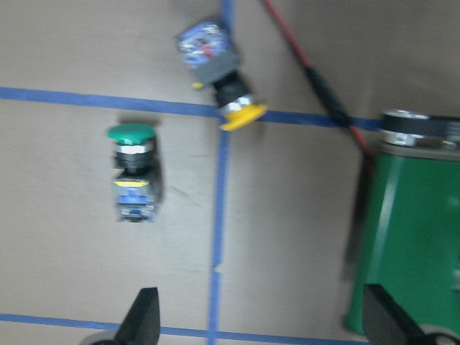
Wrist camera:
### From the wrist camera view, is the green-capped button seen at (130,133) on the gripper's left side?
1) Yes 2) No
1

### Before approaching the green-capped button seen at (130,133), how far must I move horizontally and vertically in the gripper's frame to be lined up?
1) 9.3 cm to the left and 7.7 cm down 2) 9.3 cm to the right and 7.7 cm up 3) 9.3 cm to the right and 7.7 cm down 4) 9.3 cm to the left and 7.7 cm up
4

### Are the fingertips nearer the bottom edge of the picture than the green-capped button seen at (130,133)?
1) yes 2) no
1

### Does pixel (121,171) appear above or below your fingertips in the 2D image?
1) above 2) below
1

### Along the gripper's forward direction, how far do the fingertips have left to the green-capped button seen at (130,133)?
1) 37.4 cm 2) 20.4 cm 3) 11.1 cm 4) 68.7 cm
3

